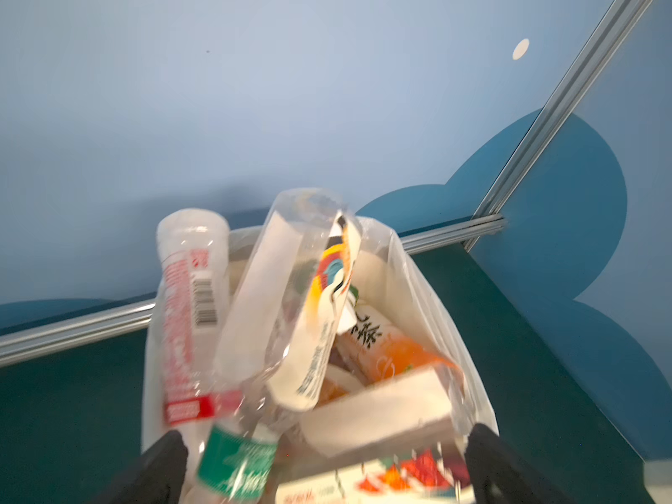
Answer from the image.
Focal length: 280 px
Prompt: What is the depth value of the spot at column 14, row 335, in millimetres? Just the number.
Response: 365

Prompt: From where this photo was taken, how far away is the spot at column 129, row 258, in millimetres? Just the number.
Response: 391

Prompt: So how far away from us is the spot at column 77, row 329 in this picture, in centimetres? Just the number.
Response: 39.3

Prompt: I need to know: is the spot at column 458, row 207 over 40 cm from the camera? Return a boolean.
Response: True

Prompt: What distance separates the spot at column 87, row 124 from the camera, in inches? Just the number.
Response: 10.6

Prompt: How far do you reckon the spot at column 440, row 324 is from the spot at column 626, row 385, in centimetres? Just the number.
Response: 56.1

